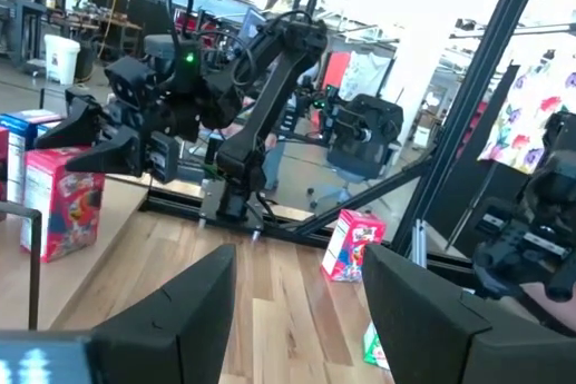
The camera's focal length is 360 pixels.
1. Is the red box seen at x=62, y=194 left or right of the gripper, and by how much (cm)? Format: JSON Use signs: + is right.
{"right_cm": -24.1}
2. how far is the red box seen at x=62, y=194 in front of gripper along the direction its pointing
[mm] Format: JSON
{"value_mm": 275}
